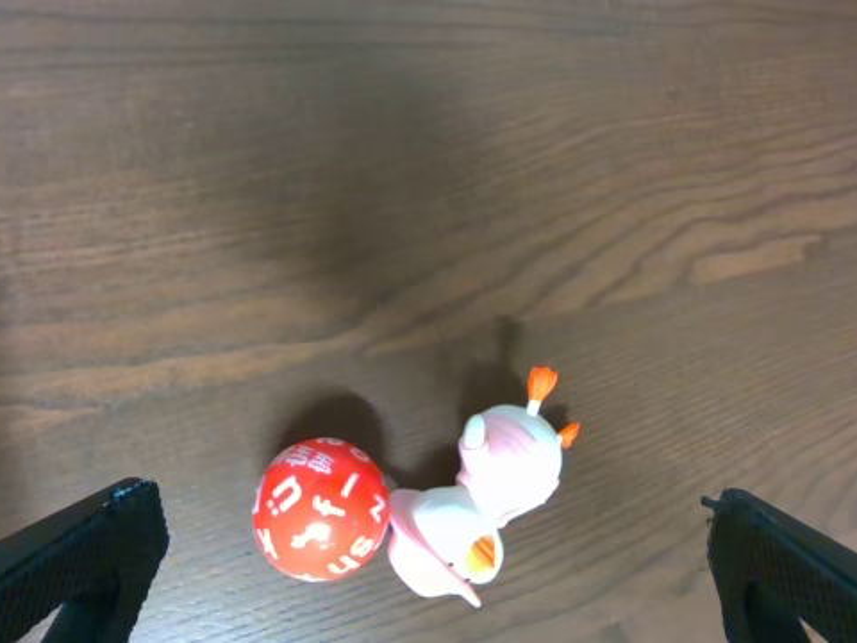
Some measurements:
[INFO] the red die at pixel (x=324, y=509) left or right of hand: Left.
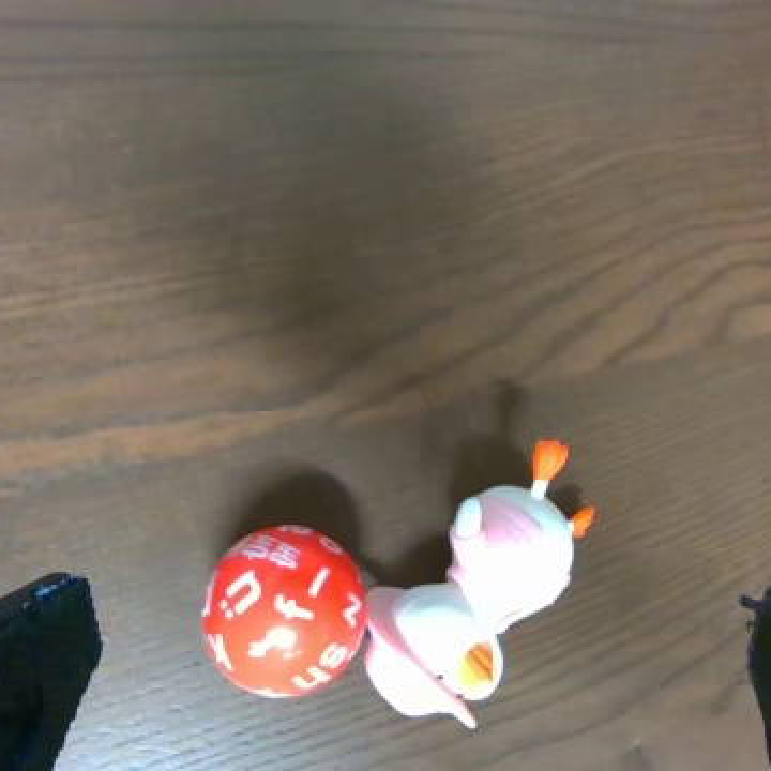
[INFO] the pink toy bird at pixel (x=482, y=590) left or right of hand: Right.
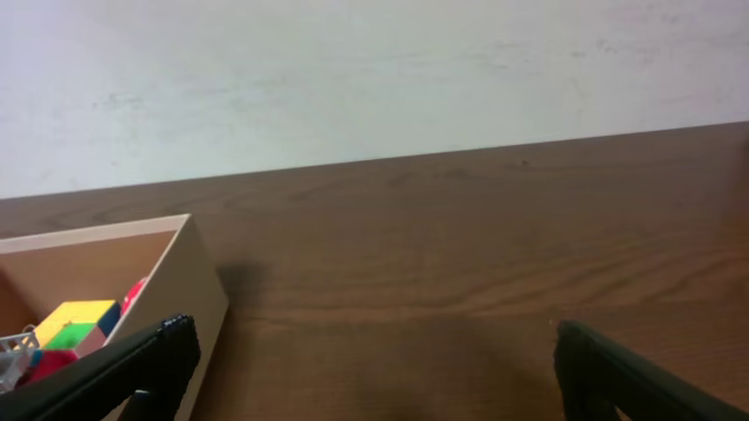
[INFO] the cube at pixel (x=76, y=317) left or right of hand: Left.
